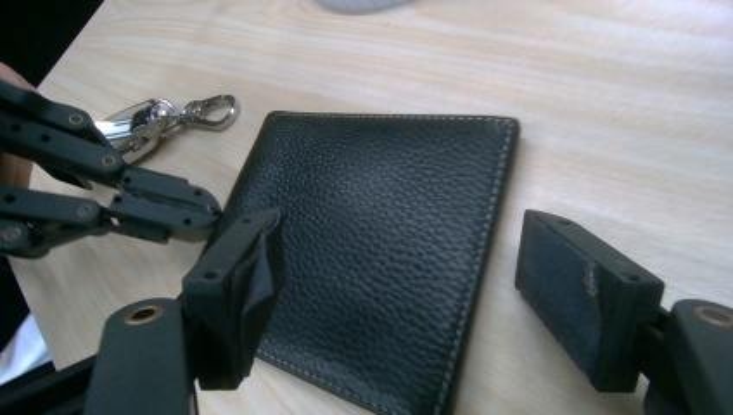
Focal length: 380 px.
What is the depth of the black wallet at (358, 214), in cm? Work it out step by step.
Physical span ≈ 10.0 cm
Edges: (316, 384), (383, 116)
Span in the image = sqrt((383 - 316)^2 + (384 - 116)^2) = 276 px
Depth = focal length * physical span / span in the image = 380 * 10.0 / 276 = 13.8 cm
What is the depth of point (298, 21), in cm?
22.4
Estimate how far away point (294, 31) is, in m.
0.221
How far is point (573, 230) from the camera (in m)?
0.080
